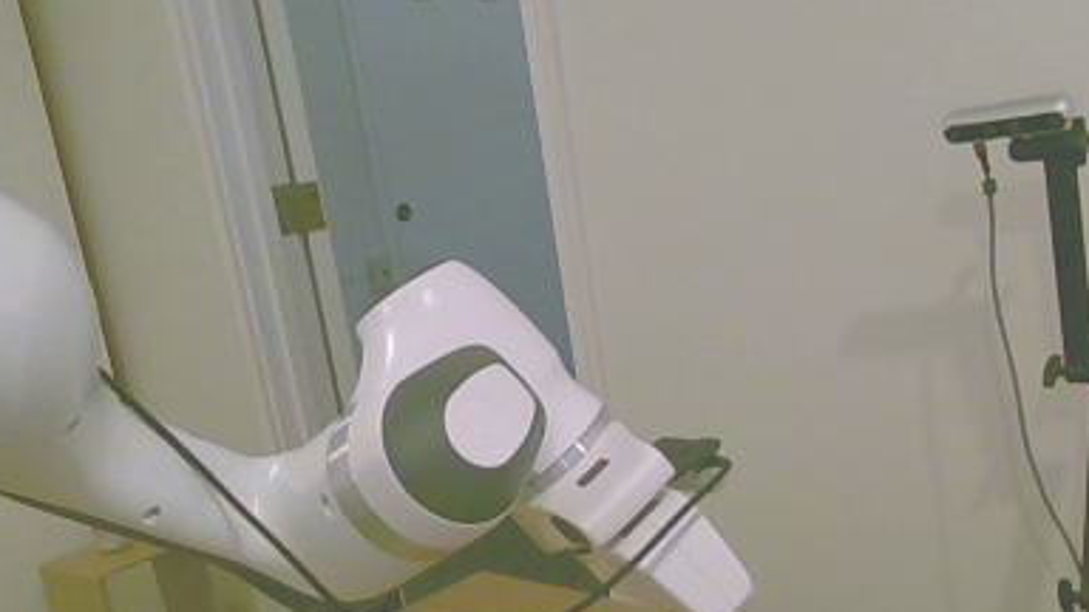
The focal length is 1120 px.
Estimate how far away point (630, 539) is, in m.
0.609
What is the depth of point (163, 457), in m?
0.566
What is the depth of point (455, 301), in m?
0.618
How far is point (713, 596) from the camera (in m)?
0.610
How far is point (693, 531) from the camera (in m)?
0.610
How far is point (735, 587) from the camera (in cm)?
61.4
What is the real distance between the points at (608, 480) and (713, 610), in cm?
9.2
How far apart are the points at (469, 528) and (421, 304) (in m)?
0.131
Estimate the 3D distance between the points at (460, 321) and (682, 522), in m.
0.164
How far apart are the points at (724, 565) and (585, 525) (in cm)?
8.0
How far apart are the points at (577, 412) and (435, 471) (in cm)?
12.5
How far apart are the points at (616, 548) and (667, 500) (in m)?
0.039
